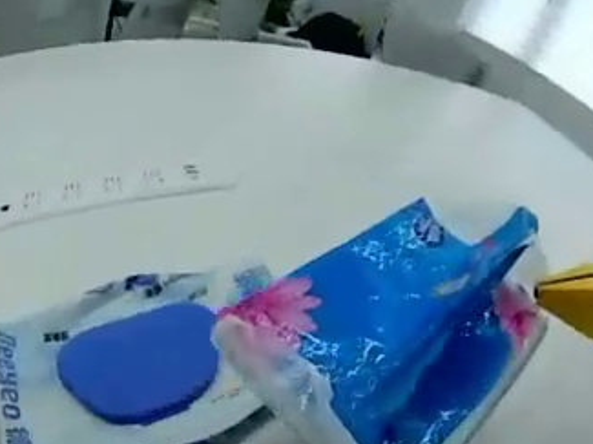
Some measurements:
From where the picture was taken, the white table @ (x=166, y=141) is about 442 millimetres away.
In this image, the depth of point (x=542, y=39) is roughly 1740 millimetres.
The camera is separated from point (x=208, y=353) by 238 millimetres.
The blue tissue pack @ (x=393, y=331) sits 122 millimetres from the camera.
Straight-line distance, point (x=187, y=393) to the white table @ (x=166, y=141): 314 millimetres.
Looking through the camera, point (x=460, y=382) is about 133 millimetres away.
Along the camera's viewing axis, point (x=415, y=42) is 2258 millimetres out.
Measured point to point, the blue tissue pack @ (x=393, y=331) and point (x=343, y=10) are 2428 millimetres apart.
